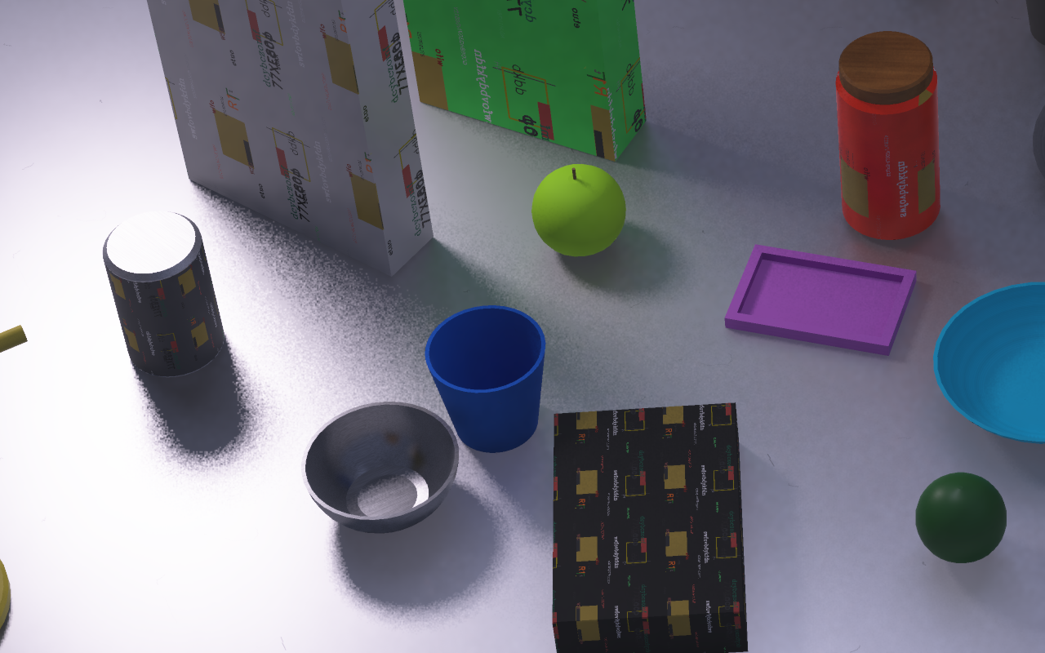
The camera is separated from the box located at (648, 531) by 2.38m.
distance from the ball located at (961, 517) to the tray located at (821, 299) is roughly 0.29m
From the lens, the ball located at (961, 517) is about 2.35m away.
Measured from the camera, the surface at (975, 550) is 2.36m away.
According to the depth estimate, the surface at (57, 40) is 2.89m from the camera.
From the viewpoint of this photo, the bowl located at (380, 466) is 2.51m away.
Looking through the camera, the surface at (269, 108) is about 2.61m away.
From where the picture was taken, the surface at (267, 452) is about 2.53m away.
